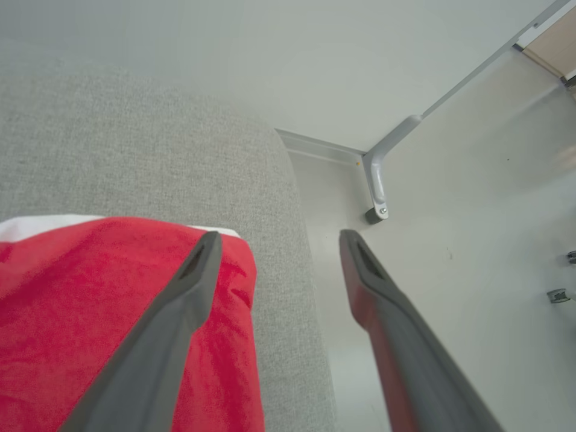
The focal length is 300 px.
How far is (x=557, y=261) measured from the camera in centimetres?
125.1

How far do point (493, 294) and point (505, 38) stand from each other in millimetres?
758

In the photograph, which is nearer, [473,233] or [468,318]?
[468,318]

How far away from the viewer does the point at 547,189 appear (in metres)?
1.48

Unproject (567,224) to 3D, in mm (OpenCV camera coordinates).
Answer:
(1329, 41, 1444)

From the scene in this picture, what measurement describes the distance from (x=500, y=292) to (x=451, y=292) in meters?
0.24

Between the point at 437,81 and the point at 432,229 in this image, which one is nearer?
the point at 437,81

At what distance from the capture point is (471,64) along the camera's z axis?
0.56 m

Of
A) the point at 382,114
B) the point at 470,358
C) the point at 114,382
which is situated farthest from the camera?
the point at 470,358

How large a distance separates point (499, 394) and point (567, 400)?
353mm

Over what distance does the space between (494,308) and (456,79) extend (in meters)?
0.71

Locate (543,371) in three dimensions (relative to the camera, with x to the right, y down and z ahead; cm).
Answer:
(78.3, 47.7, 92.0)

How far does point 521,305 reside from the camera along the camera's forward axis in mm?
1006

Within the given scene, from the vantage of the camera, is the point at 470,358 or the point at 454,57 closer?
the point at 454,57

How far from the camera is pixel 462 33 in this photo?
1.687 ft

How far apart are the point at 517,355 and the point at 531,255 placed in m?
0.46

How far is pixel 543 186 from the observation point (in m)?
1.47

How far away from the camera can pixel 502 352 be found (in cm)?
86.7

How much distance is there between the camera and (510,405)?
798 millimetres

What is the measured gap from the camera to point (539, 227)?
4.248 ft

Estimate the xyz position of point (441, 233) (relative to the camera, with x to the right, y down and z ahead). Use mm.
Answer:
(476, 54, 951)

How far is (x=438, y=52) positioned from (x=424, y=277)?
564mm

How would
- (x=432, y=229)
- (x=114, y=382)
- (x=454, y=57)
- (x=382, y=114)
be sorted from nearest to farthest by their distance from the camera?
(x=114, y=382)
(x=454, y=57)
(x=382, y=114)
(x=432, y=229)
